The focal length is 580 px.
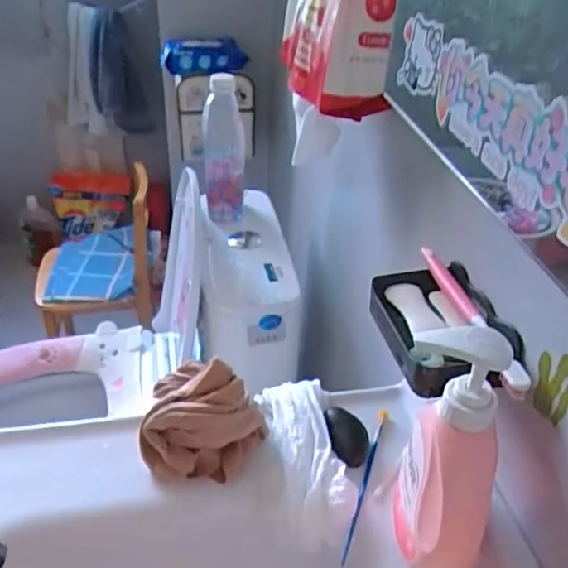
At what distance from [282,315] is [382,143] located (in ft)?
1.23

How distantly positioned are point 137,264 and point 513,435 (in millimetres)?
1245

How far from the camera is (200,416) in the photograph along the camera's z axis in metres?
0.50

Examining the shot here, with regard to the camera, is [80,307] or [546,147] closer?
[546,147]

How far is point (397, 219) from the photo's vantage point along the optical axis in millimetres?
1186

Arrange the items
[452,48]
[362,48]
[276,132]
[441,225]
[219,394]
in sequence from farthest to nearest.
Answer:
1. [276,132]
2. [441,225]
3. [362,48]
4. [219,394]
5. [452,48]

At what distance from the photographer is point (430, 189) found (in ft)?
3.58

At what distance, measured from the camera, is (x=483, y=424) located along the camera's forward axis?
1.266ft

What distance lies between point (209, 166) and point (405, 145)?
13.78 inches

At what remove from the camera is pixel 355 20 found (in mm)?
598

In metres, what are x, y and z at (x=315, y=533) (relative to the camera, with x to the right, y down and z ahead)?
(0.027, 0.211, 0.490)

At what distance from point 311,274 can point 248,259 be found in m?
0.42

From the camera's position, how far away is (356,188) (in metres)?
1.17

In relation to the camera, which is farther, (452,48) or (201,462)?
(201,462)

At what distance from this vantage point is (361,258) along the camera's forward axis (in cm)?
128.5

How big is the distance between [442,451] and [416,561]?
0.11m

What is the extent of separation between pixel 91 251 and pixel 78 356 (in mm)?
554

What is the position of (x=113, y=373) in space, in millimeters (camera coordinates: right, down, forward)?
(-376, 199, 1276)

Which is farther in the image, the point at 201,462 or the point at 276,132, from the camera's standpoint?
the point at 276,132

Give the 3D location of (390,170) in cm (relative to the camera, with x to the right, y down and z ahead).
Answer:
(19.9, -21.3, 108.6)

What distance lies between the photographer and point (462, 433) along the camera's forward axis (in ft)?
1.27

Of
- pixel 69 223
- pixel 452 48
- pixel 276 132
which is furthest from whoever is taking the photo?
pixel 69 223

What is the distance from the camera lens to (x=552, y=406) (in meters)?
0.41
